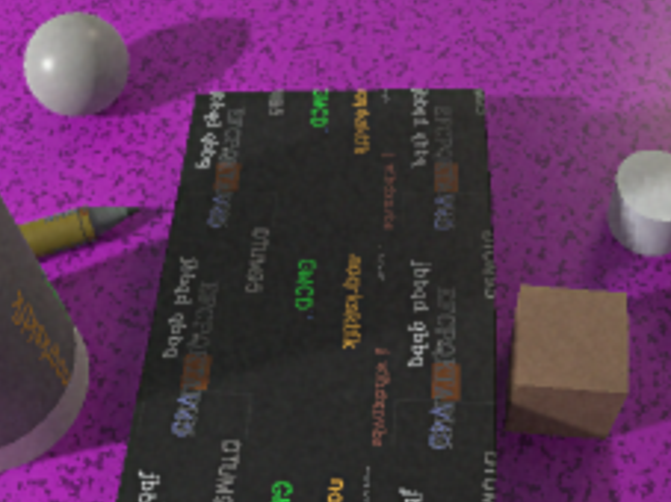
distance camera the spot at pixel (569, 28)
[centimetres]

35.8 centimetres.

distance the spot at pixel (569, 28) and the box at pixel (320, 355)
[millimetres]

180 millimetres.

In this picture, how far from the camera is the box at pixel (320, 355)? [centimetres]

26.0 centimetres.

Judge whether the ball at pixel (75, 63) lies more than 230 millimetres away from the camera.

Yes.

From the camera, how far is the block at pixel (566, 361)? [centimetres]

24.6 centimetres.

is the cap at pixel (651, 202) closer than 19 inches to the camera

Yes.

